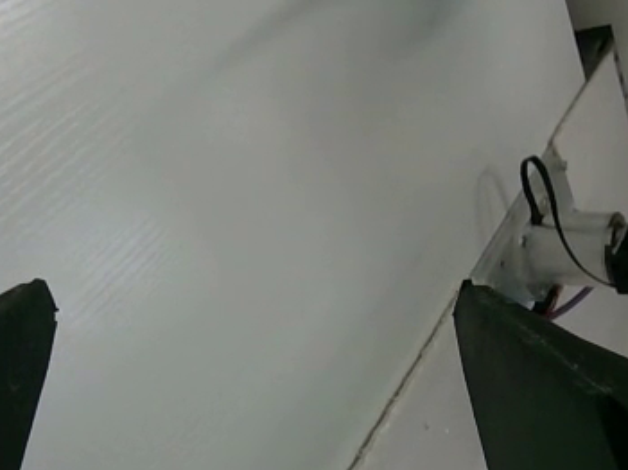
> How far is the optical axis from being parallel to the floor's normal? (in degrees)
49 degrees
